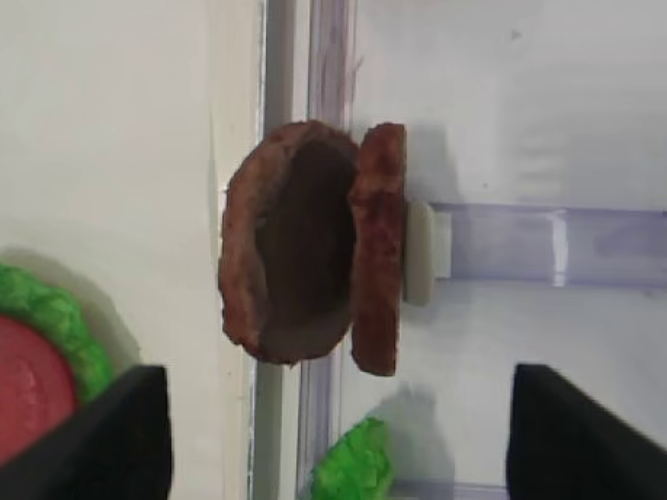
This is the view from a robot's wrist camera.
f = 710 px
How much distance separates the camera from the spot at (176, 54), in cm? around 31.2 centimeters
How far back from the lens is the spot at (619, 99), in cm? around 29.5 centimeters
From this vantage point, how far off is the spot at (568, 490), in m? around 0.095 meters
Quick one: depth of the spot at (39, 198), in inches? around 12.7 inches
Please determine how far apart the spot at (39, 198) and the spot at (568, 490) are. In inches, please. around 11.3 inches
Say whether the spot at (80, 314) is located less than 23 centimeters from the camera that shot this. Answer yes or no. no
